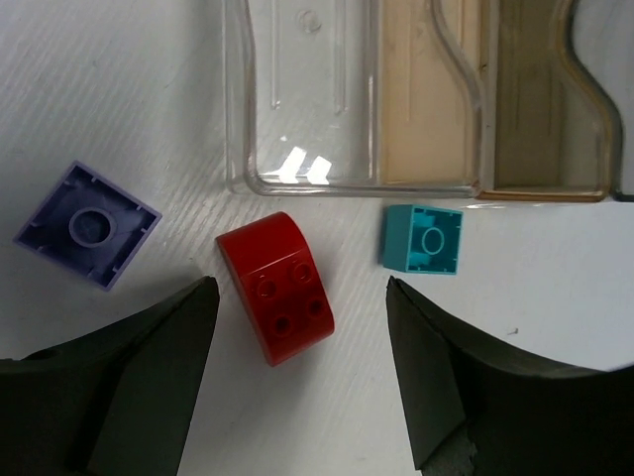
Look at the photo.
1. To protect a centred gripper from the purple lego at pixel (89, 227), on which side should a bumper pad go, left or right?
Left.
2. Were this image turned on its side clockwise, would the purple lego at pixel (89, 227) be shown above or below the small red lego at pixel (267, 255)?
Above.
